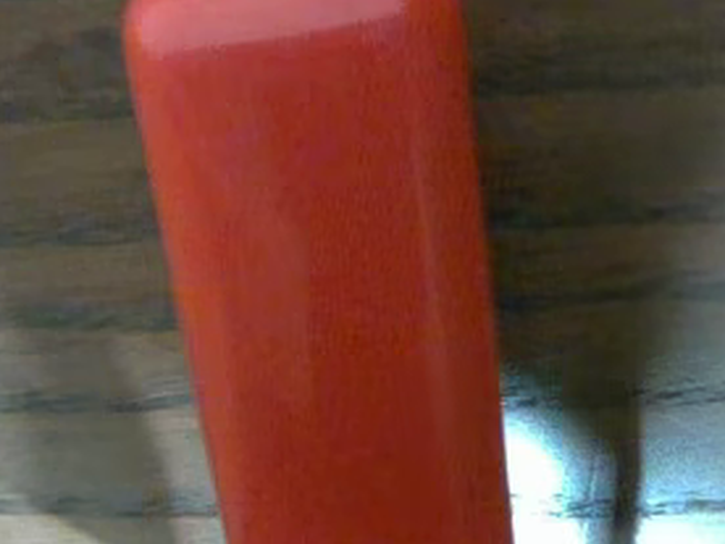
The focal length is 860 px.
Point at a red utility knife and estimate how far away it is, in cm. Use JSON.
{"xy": [298, 61], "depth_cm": 4.9}
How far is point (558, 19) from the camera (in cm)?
7.8
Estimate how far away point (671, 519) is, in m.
0.100
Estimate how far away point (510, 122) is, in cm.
8.2
